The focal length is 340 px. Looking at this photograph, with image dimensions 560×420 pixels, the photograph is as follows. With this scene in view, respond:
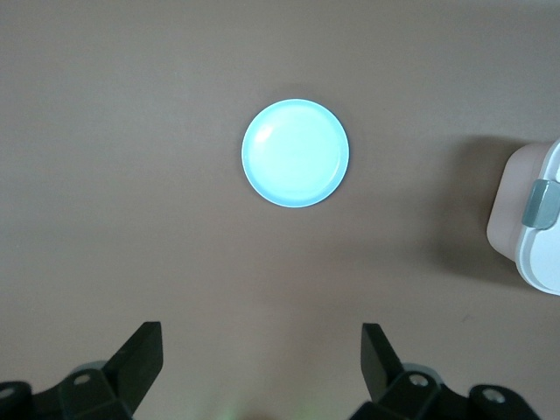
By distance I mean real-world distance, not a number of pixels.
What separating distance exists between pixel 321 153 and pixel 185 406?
0.588 meters

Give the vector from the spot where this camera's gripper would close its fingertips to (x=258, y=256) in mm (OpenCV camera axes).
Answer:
(-35, 19, 476)

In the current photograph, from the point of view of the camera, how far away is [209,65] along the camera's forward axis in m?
0.585

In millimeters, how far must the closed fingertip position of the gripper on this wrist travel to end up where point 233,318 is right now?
528

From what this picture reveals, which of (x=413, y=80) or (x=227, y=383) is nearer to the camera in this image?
(x=413, y=80)

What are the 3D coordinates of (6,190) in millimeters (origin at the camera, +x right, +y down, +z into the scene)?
(-527, -45, 641)

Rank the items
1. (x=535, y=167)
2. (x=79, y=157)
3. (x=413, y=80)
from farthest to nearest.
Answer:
1. (x=79, y=157)
2. (x=413, y=80)
3. (x=535, y=167)

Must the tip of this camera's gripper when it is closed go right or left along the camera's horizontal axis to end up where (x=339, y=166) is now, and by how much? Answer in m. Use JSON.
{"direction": "right", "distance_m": 0.108}

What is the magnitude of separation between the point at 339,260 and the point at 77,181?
1.686 feet

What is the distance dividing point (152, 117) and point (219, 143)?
12.8 centimetres

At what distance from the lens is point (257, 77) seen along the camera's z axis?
1.917ft

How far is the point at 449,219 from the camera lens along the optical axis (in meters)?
0.611

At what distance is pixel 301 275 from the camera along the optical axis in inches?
25.30

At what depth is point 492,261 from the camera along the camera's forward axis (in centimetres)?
62.0

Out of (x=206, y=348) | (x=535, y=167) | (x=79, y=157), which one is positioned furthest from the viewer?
(x=206, y=348)

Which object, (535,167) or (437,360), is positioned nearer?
(535,167)

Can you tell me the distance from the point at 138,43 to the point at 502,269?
30.27 inches

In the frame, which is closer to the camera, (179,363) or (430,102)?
(430,102)

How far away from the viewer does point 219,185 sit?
0.621 metres

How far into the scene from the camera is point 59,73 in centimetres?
59.9

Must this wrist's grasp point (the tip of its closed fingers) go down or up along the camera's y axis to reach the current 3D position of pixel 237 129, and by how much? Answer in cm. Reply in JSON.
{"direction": "up", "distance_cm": 21.1}

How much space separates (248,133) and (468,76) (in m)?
0.384

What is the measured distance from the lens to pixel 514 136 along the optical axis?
22.84 inches

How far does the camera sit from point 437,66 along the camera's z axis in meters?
0.567

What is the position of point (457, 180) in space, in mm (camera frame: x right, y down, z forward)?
(309, -59, 598)

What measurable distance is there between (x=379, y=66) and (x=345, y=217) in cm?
26.6

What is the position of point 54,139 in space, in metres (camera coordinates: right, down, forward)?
(-0.421, -0.137, 0.620)
